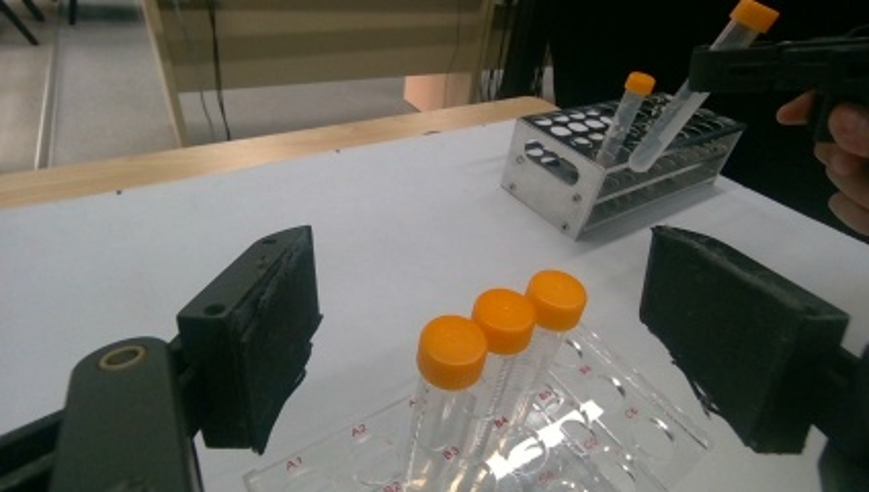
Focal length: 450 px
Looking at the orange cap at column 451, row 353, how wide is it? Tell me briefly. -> 2.0 centimeters, roughly.
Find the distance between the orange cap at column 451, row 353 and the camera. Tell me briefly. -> Around 12.9 centimeters.
